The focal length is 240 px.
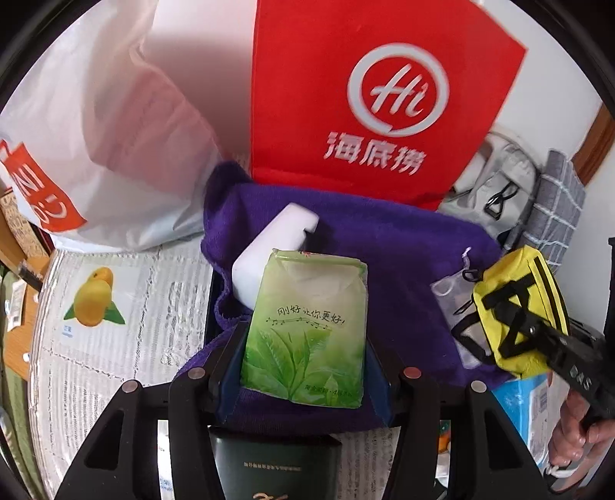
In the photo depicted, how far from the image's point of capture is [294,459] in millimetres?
95

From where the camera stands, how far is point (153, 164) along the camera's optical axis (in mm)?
128

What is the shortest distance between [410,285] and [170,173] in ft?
0.805

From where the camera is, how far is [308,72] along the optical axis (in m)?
0.126

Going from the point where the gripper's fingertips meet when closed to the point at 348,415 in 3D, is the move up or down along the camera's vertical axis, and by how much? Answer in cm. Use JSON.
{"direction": "down", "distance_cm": 6.7}

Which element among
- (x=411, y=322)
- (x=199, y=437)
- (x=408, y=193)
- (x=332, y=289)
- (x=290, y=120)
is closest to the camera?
(x=199, y=437)

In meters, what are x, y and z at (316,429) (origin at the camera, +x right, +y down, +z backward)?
(0.008, 0.105, -0.126)

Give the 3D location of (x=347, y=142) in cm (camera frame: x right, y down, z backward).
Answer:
(3.8, -10.7, -18.0)

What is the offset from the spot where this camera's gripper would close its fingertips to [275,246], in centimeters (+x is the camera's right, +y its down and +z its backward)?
(-1.9, -4.9, -3.1)

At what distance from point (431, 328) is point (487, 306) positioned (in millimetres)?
70

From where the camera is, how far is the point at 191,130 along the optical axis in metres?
0.151

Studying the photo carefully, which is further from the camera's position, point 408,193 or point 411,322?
point 408,193

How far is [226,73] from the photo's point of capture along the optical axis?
19.4cm

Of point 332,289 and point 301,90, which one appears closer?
point 332,289

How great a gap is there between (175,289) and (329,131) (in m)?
0.192

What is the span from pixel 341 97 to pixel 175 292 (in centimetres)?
21.4

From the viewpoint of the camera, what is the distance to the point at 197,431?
0.050 meters

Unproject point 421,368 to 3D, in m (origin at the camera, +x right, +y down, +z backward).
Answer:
(0.109, 0.093, -0.184)

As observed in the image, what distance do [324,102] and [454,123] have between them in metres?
0.119

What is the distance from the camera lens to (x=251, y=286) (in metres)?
0.154

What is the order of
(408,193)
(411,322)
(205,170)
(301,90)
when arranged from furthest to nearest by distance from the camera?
(408,193) > (411,322) > (205,170) > (301,90)

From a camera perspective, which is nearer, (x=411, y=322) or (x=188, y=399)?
(x=188, y=399)

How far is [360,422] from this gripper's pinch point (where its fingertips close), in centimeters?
8.2

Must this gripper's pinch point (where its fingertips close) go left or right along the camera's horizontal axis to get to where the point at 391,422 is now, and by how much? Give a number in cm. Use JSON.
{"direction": "right", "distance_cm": 3.0}

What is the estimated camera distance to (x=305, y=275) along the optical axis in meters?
0.114

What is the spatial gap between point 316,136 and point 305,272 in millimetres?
128

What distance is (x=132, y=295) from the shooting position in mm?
178
